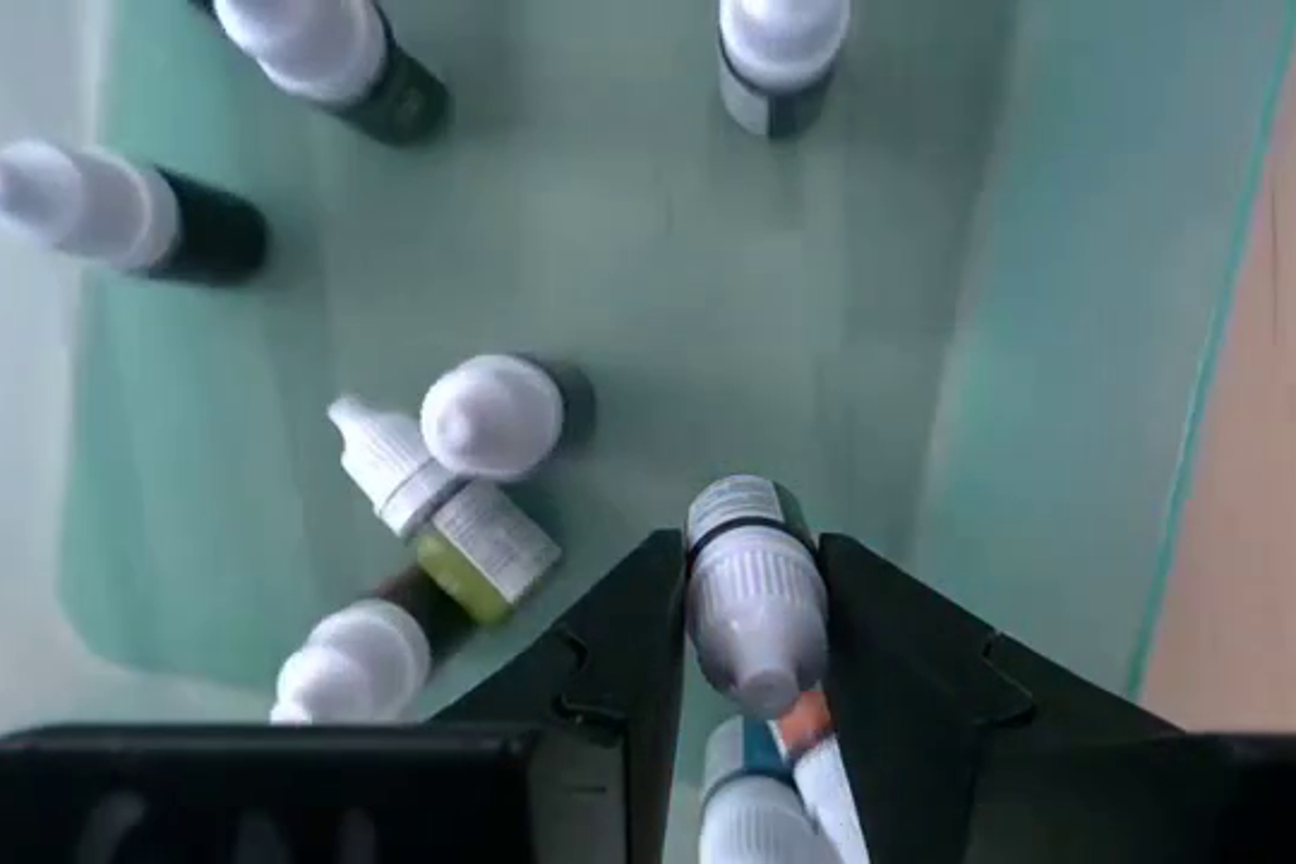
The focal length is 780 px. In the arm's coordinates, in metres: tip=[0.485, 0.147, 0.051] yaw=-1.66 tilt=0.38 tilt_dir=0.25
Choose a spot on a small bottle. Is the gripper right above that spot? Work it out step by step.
Small bottle: pixel (135, 217)
Where the gripper would land: (763, 574)
Error right in the picture ≈ -0.099 m
Error up in the picture ≈ 0.054 m
Picture right, in the arm's axes = (cos(yaw), sin(yaw)) = (cos(-1.66), sin(-1.66)) = (-0.089, -0.996)
Picture up, in the arm's axes = (-sin(yaw), cos(yaw)) = (0.996, -0.089)
Move = error right * picture right + error up * picture up = -0.099 * (-0.089, -0.996) + 0.054 * (0.996, -0.089) = (0.063, 0.094) m
Goal = tip + move = (0.485, 0.147) + (0.063, 0.094) = (0.548, 0.241) m
Length of the move = sqrt(0.063^2 + 0.094^2) = 0.113 m
Lined up (within 0.02 m)? 0.113 >= 0.02, so no
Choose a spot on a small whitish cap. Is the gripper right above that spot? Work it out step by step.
Small whitish cap: pixel (390, 466)
Where the gripper would land: (763, 574)
Error right in the picture ≈ -0.061 m
Error up in the picture ≈ 0.015 m
Picture right, in the arm's axes = (cos(yaw), sin(yaw)) = (cos(-1.66), sin(-1.66)) = (-0.089, -0.996)
Picture up, in the arm's axes = (-sin(yaw), cos(yaw)) = (0.996, -0.089)
Move = error right * picture right + error up * picture up = -0.061 * (-0.089, -0.996) + 0.015 * (0.996, -0.089) = (0.020, 0.059) m
Goal = tip + move = (0.485, 0.147) + (0.020, 0.059) = (0.505, 0.206) m
Length of the move = sqrt(0.020^2 + 0.059^2) = 0.062 m
Lined up (within 0.02 m)? 0.062 >= 0.02, so no
